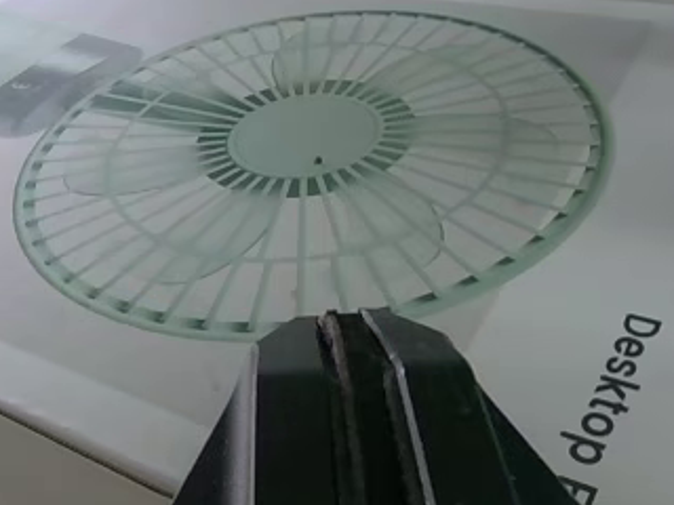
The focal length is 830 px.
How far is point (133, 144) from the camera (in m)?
0.160
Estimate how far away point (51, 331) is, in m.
0.121
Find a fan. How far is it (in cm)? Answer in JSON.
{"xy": [293, 165], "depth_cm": 14.7}
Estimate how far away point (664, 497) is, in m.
0.088
